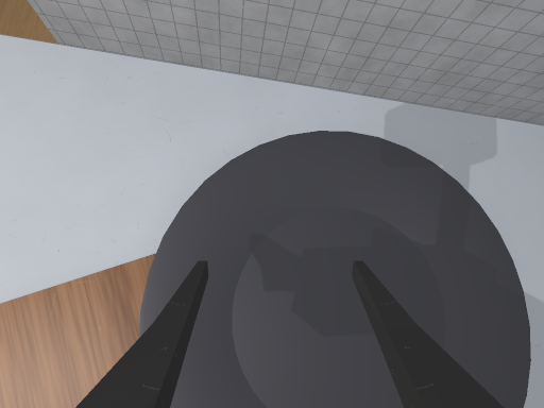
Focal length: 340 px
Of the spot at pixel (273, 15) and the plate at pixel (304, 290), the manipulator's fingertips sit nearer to the plate.
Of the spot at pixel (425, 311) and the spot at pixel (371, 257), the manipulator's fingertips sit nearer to the spot at pixel (371, 257).
